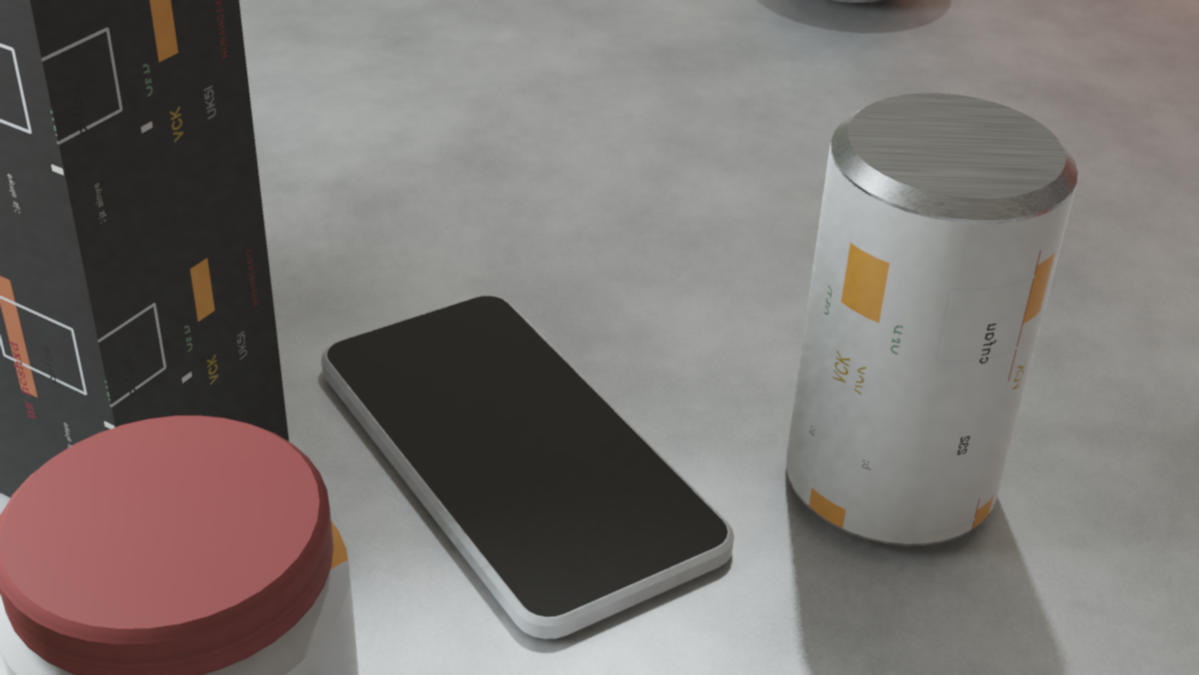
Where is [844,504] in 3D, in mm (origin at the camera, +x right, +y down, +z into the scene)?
(73, 49, 451)

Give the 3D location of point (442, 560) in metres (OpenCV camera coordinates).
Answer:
(-0.046, 0.066, 0.446)

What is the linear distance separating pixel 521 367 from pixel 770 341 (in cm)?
9.3

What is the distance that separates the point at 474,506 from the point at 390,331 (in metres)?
0.094

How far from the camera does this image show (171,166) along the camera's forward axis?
39.2cm

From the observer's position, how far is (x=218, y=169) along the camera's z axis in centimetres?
40.8

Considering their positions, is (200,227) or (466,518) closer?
(200,227)

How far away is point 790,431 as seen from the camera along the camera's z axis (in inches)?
18.55

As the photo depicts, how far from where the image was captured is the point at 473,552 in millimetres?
439

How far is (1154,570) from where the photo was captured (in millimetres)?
453

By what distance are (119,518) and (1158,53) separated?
0.599m

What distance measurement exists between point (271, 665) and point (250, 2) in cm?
52.2

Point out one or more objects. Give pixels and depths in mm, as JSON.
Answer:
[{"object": "can", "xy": [924, 313], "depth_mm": 403}]

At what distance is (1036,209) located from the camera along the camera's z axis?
389 mm

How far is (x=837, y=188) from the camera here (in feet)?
1.336

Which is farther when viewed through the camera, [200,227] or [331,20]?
[331,20]

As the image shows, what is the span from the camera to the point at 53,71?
34.7 cm

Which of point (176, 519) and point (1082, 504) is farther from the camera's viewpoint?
point (1082, 504)
